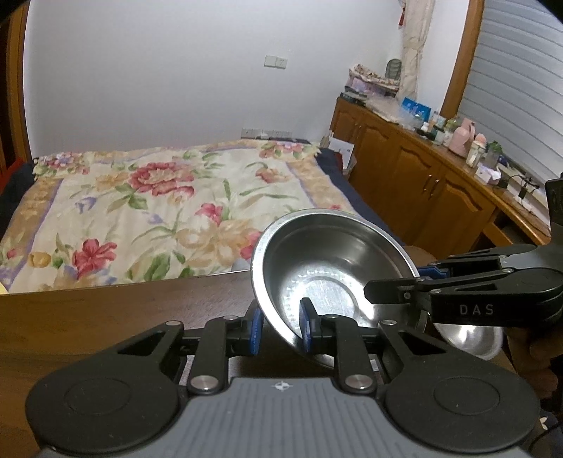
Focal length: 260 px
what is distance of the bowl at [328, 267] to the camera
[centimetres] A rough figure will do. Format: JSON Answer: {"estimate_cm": 22}
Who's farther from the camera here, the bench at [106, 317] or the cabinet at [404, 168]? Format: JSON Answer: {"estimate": "cabinet"}
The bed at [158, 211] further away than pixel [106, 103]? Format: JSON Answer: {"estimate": false}
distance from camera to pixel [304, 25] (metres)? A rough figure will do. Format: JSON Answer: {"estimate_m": 1.44}
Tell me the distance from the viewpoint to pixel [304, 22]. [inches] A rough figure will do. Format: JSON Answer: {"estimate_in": 56}
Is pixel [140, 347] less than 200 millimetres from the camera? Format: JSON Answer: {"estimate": true}
